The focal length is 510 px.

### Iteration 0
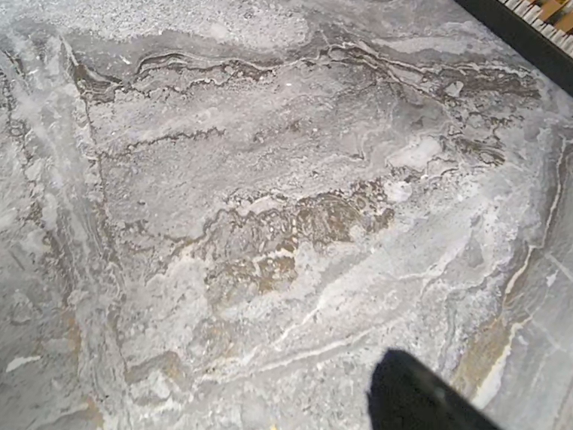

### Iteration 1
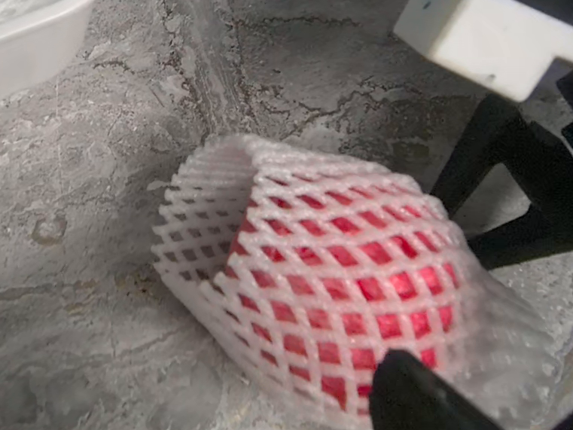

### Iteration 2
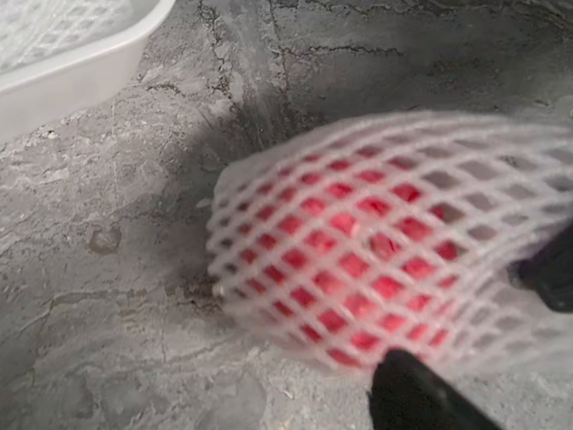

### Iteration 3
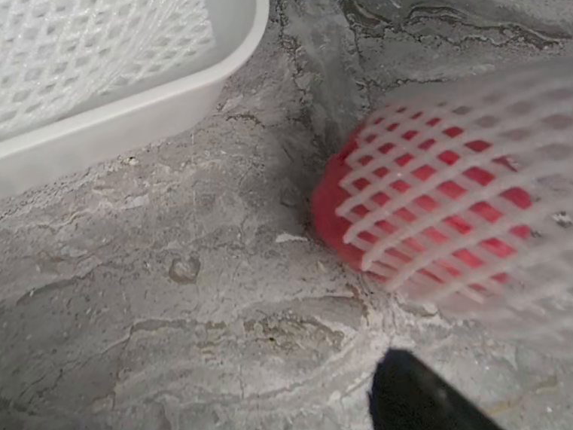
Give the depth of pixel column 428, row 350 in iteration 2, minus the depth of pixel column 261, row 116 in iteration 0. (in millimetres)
-123
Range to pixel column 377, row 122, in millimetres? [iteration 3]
210
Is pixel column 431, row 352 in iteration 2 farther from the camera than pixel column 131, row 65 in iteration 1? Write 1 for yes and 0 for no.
0
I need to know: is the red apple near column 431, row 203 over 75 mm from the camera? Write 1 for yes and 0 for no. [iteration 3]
1
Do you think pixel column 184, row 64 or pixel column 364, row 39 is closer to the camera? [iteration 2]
pixel column 184, row 64
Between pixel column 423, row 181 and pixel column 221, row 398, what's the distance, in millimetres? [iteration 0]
167
